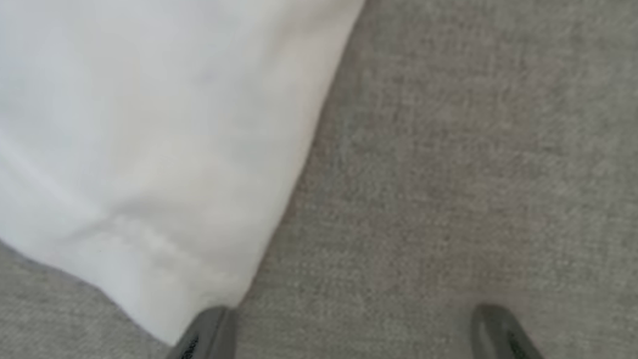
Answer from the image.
How long would a straight line from point (46, 66) to point (294, 12) be? Use centimeters. 4
How long would a straight line from point (222, 271) to point (408, 133) be? Use centimeters. 4
How long would a straight line from point (124, 186) to point (606, 39) be? Use centimeters. 8
what is distance of point (606, 39) to the camera
Use centimeters. 9
